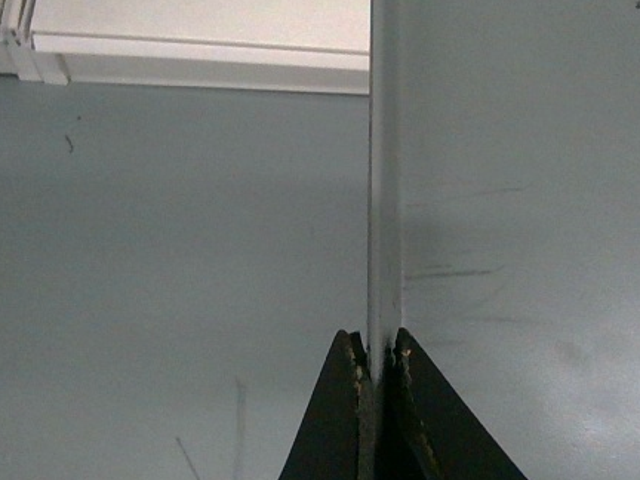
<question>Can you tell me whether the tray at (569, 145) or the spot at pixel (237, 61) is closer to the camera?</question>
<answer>tray at (569, 145)</answer>
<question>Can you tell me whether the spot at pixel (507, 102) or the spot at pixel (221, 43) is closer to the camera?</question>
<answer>spot at pixel (507, 102)</answer>
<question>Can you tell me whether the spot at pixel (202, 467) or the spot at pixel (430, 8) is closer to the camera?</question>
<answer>spot at pixel (430, 8)</answer>
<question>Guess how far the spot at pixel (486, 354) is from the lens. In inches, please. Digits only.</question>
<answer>4.2</answer>
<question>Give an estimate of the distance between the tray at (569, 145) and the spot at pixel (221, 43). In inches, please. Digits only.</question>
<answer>35.4</answer>
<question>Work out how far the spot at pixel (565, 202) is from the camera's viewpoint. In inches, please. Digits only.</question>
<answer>4.7</answer>
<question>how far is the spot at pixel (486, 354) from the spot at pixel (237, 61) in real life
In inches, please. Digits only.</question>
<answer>35.8</answer>
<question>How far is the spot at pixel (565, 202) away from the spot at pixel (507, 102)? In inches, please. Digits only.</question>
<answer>0.9</answer>
